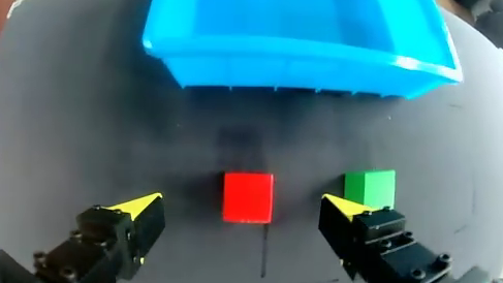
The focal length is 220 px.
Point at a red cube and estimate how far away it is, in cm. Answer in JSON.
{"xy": [248, 191], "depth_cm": 12.5}
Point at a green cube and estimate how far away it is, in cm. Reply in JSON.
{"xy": [370, 188], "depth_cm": 12.3}
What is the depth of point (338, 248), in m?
0.073
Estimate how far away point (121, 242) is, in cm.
6.1
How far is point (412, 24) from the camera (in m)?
0.147
